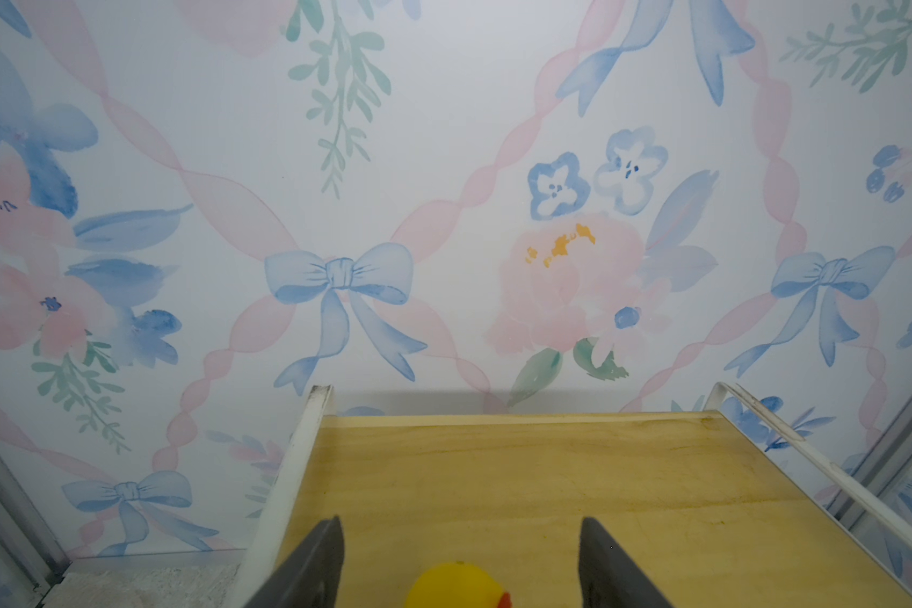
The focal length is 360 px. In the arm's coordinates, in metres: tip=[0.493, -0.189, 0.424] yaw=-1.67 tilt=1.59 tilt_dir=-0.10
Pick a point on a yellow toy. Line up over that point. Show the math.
Yellow toy: pixel (458, 605)
Where the gripper would land: (451, 601)
Offset right in the picture ≈ 0.002 m
Offset up in the picture ≈ -0.001 m
Picture right, in the arm's axes = (cos(yaw), sin(yaw)) = (cos(-1.67), sin(-1.67)) = (-0.099, -0.995)
Picture up, in the arm's axes = (-sin(yaw), cos(yaw)) = (0.995, -0.099)
Move = offset right × picture right + offset up × picture up = 0.002 × (-0.099, -0.995) + (-0.001) × (0.995, -0.099) = (-0.001, -0.002) m
New position = tip + move = (0.493, -0.189) + (-0.001, -0.002) = (0.492, -0.191) m
Distance to move = √((-0.001)² + (-0.002)²) = 0.002 m
Lined up before the move (within 0.02 m)? 0.002 < 0.02, so yes
